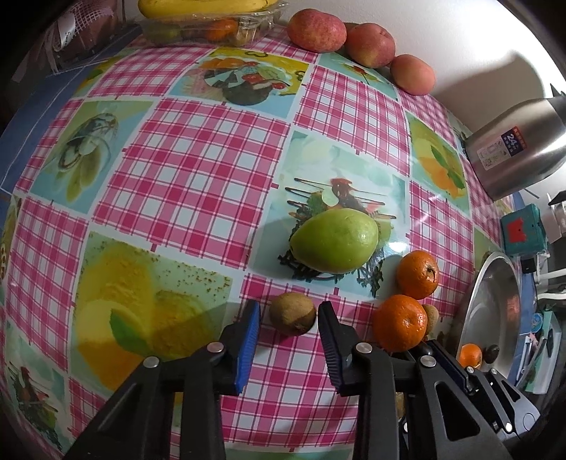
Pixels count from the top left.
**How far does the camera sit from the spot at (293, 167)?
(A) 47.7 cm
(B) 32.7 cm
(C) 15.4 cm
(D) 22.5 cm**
C

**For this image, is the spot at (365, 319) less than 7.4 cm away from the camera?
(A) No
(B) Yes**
A

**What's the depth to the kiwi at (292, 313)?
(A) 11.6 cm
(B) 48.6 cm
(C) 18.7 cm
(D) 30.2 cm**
A

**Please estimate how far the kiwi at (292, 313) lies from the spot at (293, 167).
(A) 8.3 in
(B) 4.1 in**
B

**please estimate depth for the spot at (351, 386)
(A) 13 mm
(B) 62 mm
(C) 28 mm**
B

